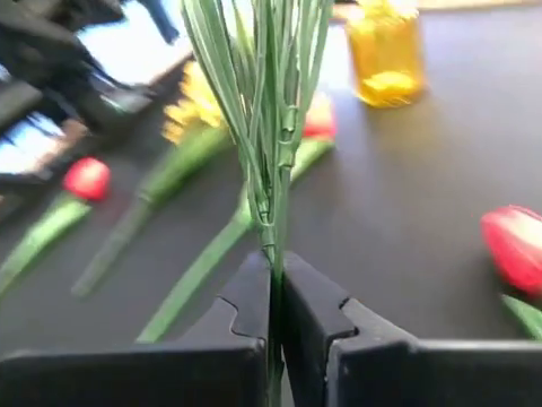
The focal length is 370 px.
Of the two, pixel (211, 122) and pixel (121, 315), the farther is pixel (211, 122).
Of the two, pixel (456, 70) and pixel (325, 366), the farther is pixel (456, 70).
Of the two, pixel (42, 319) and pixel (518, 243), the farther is pixel (42, 319).
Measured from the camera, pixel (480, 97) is 0.327 m away.
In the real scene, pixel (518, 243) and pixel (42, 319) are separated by 0.371 m, point to point.
